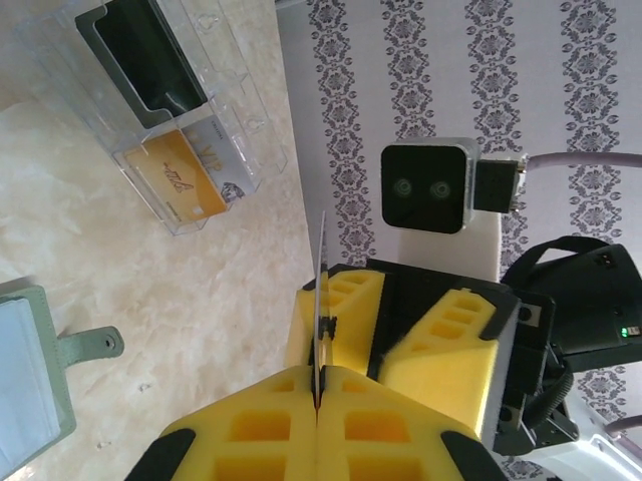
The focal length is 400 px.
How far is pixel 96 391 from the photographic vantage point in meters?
0.29

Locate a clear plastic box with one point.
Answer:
(216, 110)

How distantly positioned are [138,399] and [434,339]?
0.966 ft

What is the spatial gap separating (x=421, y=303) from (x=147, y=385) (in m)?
0.27

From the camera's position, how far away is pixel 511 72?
0.63m

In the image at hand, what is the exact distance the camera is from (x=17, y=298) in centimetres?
24.0

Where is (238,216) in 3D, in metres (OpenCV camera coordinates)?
(-0.097, -0.034, 0.504)

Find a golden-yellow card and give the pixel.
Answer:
(181, 178)

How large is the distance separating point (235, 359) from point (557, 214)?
560 millimetres

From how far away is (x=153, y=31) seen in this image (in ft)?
0.94

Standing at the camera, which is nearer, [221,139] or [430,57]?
[221,139]

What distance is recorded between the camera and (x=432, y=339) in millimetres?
124

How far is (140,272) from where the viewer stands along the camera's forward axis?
0.34 m

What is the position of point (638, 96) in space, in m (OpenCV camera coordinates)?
(0.483, -0.220, 0.582)

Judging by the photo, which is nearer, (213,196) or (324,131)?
(213,196)

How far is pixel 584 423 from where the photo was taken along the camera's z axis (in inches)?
11.58

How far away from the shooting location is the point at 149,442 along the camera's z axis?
336 mm

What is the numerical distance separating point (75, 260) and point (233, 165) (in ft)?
0.50

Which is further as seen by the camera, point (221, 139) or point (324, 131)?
point (324, 131)
